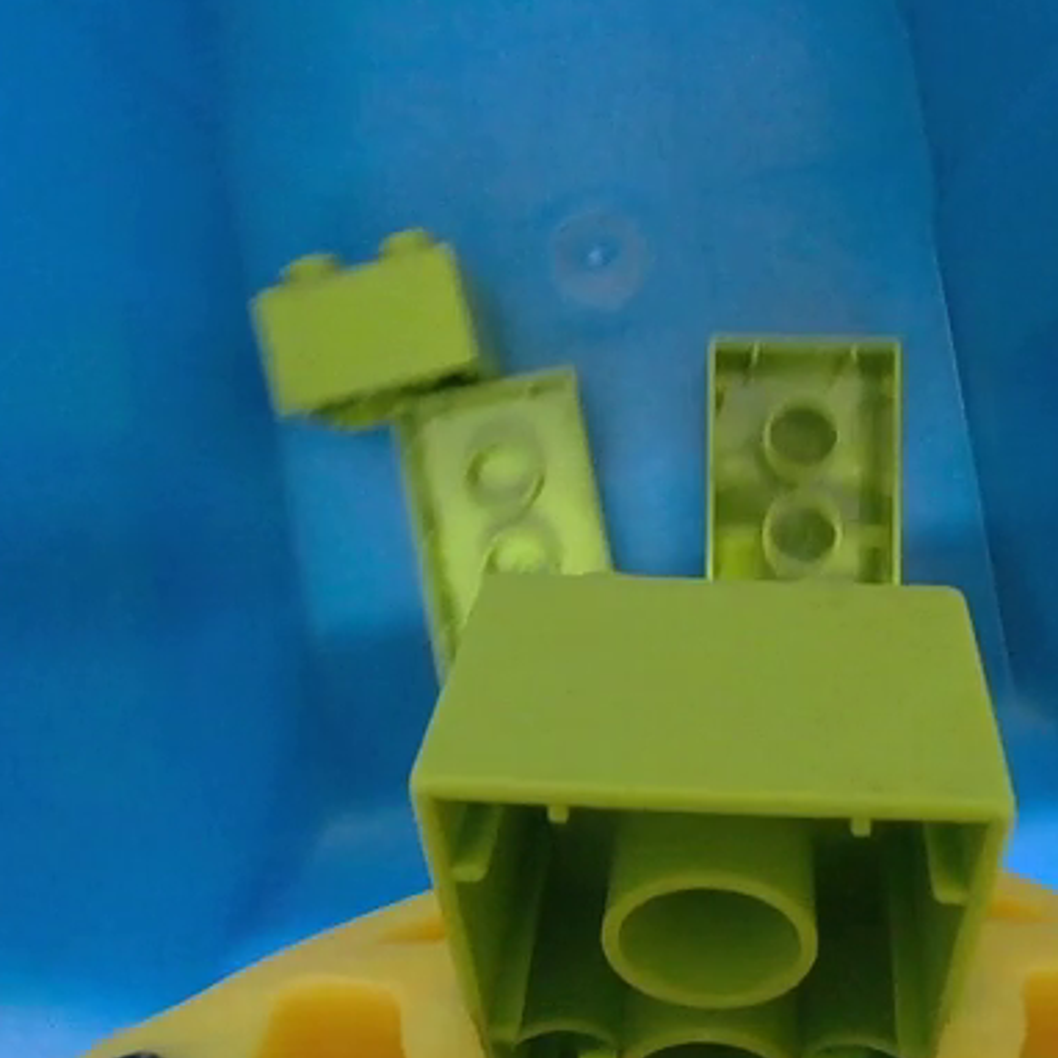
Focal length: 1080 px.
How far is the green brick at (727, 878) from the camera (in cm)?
5.6
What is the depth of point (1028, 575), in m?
0.179
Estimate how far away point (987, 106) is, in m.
0.169
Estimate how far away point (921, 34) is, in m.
0.193
